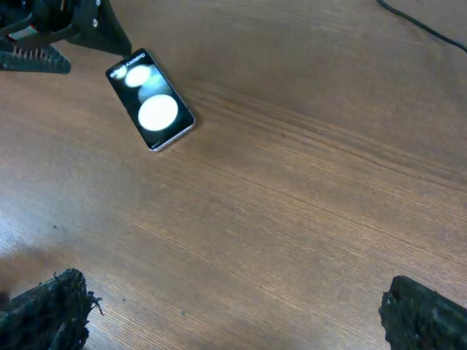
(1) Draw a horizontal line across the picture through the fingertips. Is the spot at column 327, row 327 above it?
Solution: No.
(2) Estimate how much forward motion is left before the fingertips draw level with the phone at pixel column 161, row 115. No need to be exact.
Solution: 35 centimeters or so.
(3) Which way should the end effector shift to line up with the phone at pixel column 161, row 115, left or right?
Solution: Left, as far as I can tell.
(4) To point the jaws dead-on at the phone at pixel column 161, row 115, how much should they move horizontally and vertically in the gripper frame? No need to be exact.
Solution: Go 11 centimeters to the left and 3 centimeters down.
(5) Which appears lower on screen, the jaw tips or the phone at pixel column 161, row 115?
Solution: In the 2D image, the jaw tips appear lower than the phone at pixel column 161, row 115.
